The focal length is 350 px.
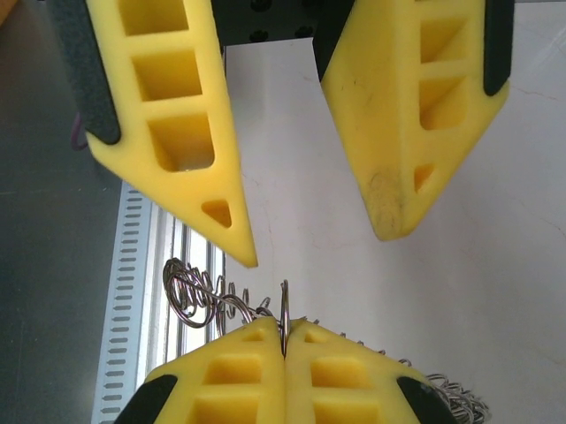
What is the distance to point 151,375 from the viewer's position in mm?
64

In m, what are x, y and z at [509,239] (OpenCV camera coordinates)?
(0.276, 0.034, 0.415)

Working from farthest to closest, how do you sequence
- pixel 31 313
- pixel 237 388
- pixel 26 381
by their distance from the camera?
pixel 31 313 → pixel 26 381 → pixel 237 388

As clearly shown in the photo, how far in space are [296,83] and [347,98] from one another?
1.424 ft

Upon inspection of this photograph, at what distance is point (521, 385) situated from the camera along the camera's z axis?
1.160ft

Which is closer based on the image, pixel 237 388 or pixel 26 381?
pixel 237 388

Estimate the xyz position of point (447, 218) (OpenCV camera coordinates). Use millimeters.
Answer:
(205, 8, 425)

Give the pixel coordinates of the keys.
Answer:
(202, 296)

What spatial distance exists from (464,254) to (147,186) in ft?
1.387

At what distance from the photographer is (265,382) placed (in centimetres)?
6.2

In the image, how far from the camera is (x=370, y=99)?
0.084 m

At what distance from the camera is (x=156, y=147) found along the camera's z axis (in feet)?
0.210

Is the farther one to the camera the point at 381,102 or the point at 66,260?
the point at 66,260

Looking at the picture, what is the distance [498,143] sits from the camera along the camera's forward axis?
1.541 ft

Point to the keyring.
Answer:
(285, 305)

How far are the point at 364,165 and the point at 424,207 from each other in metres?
0.023

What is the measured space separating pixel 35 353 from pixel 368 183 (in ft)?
1.364

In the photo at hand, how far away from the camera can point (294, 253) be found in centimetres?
40.5

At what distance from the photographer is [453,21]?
0.068 metres
